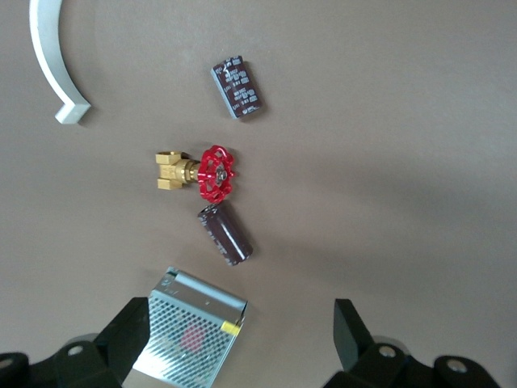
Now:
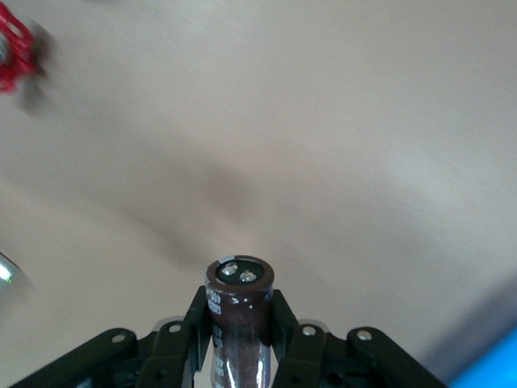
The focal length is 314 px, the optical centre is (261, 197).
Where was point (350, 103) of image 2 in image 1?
[434, 116]
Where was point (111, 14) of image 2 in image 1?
[266, 124]
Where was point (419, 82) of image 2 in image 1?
[478, 83]
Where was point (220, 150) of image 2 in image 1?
[356, 178]
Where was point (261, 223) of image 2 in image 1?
[398, 215]
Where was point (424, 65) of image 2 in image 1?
[478, 72]
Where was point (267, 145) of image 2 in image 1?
[386, 163]
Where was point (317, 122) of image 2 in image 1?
[415, 136]
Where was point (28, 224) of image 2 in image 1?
[245, 268]
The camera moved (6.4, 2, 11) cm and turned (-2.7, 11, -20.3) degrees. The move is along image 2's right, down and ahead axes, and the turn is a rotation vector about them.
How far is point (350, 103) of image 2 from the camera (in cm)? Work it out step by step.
Match in image 1: (434, 116)
Lens distortion: small
Corrected for the turn = (434, 116) rotated by (2.7, -11, 20.3) degrees = (382, 158)
Disparity in y = 158 - 103 = 55 px
Pixels from centre = 158 - 197 = -39 px
Depth = (focal length * move down - pixels from centre * move ahead) / disparity = (314 * 2 - (-39) * 11) / 55 = (628 - (-429)) / 55 = 1057 / 55 = 19.2 cm
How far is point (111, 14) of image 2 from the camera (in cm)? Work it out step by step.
Match in image 1: (266, 124)
Lens distortion: small
Corrected for the turn = (266, 124) rotated by (2.7, -11, 20.3) degrees = (235, 104)
Disparity in x = 235 - 111 = 124 px
Pixels from centre = 235 - 261 = -26 px
Depth = (focal length * move right - pixels from centre * move ahead) / disparity = (314 * 6.4 - (-26) * 11) / 124 = (2009.6 - (-286)) / 124 = 2295.6 / 124 = 18.5 cm
